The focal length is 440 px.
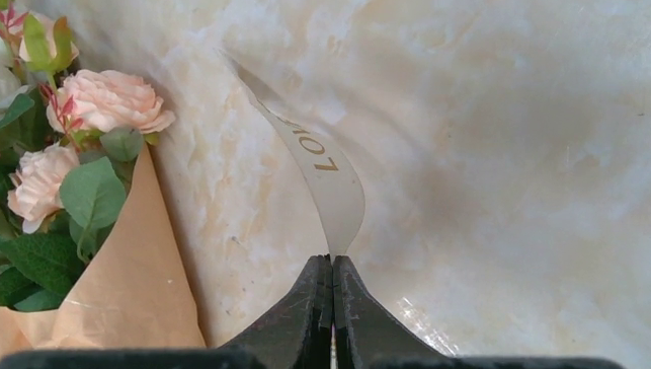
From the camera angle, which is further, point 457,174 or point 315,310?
point 457,174

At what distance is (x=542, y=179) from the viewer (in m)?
0.17

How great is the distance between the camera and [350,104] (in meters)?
0.21

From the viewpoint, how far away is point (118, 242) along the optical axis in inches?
9.57

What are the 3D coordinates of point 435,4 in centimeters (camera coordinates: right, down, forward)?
(4.6, -7.4, 18.1)

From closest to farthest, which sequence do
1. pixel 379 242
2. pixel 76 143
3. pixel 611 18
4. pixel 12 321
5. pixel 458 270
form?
pixel 611 18
pixel 458 270
pixel 379 242
pixel 76 143
pixel 12 321

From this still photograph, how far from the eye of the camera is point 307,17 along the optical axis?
216 millimetres

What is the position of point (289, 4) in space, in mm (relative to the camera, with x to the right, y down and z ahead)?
(-18, -89, 221)

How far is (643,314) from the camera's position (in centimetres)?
15.5

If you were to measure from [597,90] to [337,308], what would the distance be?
12.7 centimetres

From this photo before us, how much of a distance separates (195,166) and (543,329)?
0.696 ft

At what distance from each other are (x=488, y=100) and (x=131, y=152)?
0.20 meters

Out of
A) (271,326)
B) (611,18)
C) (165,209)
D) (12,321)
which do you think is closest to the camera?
(271,326)

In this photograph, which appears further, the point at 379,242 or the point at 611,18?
the point at 379,242

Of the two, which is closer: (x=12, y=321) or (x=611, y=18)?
(x=611, y=18)

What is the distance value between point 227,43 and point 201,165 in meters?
0.07

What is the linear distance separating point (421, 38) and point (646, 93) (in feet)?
0.28

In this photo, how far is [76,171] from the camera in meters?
0.25

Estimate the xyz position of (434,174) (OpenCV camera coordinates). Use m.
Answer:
(0.049, -0.004, 0.193)

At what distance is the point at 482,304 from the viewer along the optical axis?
0.19 meters

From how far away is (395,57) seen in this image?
194mm

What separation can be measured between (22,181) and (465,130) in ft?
0.82

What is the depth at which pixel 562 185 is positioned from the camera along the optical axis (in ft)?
0.54
